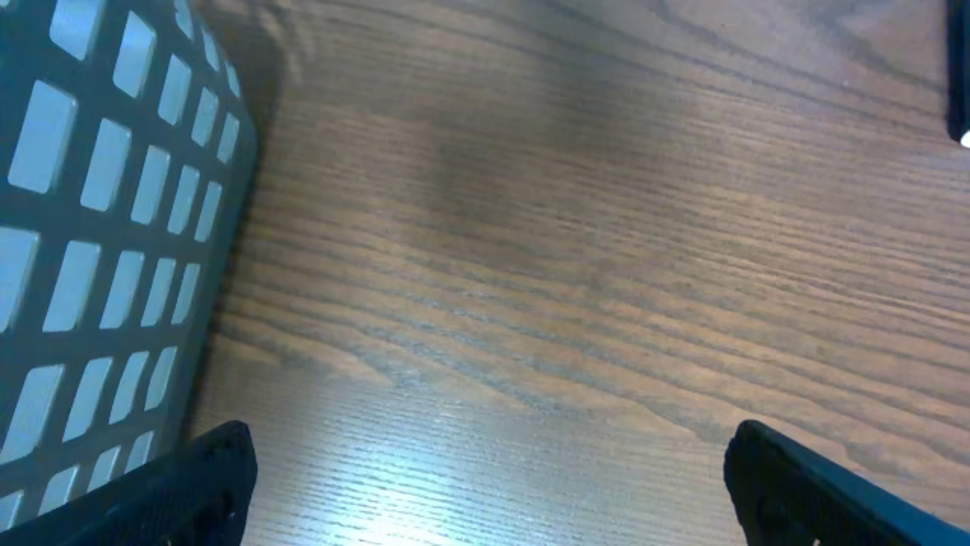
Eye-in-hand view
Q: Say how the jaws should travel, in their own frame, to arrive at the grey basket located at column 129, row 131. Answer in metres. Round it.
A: Left: 0.11m / up: 0.05m / forward: 0.08m.
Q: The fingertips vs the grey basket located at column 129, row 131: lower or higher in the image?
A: Lower.
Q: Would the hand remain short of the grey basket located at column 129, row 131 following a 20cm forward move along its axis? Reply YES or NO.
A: NO.
